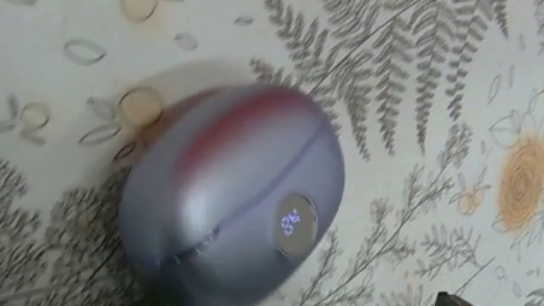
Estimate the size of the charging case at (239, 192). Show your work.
Physical size ≈ 6.0 cm
Endpoints: (148, 283), (322, 110)
Apparent size = √((322 − 148)² + (283 − 110)²) = 245 px
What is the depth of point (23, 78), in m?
0.12
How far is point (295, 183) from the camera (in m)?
0.13
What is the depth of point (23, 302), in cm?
12.7
